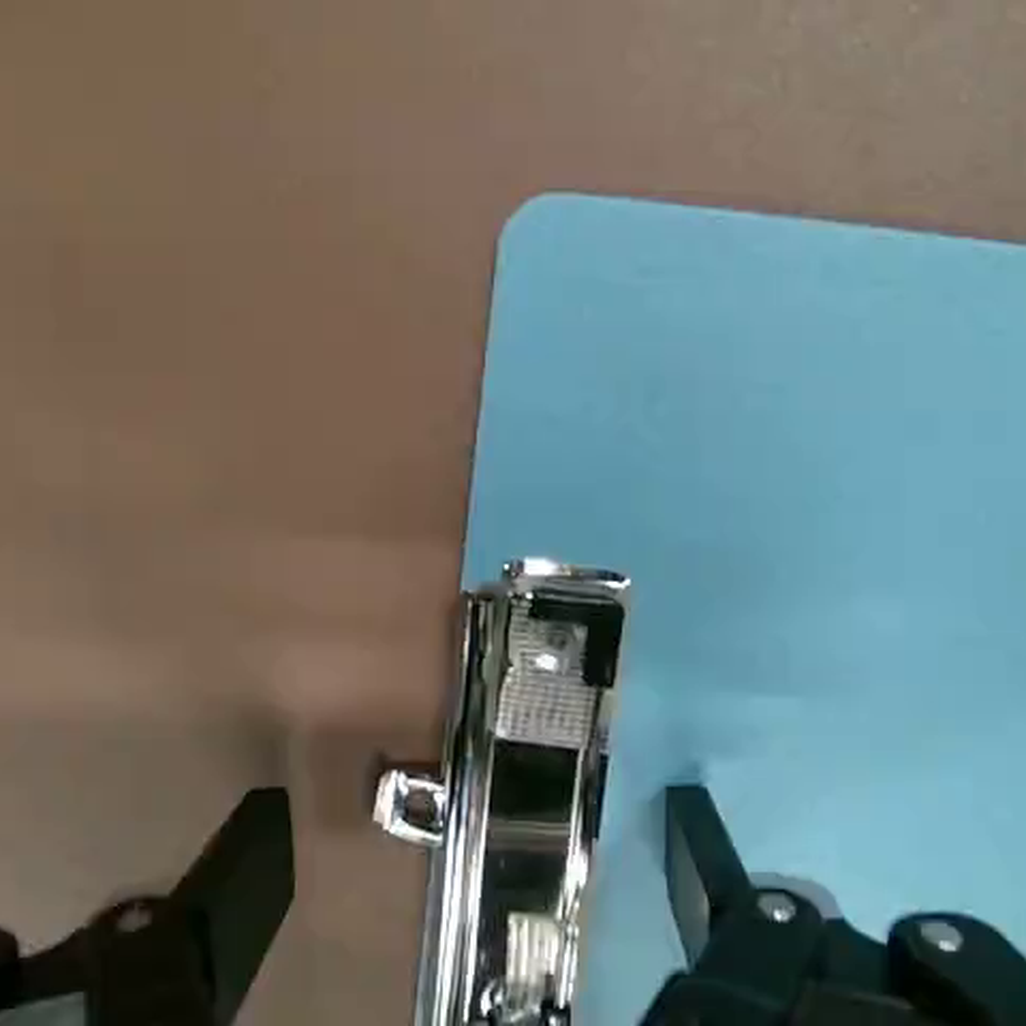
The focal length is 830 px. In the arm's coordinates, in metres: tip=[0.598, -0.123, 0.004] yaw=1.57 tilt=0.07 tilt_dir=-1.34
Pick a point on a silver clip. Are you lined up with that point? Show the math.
Silver clip: at (533, 757)
Where the gripper would land: (485, 806)
Gap right in the picture ≈ 0.010 m
Gap up in the picture ≈ 0.015 m
Picture right, in the arm's axes = (cos(yaw), sin(yaw)) = (cos(1.57), sin(1.57)) = (0.001, 1.000)
Picture up, in the arm's axes = (-sin(yaw), cos(yaw)) = (-1.000, 0.001)
Move = gap right × picture right + gap up × picture up = 0.010 × (0.001, 1.000) + 0.015 × (-1.000, 0.001) = (-0.015, 0.010) m
New position = tip + move = (0.598, -0.123) + (-0.015, 0.010) = (0.583, -0.113) m
Length of the move = √((-0.015)² + 0.010²) = 0.018 m
Lined up (within 0.02 m)? 0.018 < 0.02, so yes
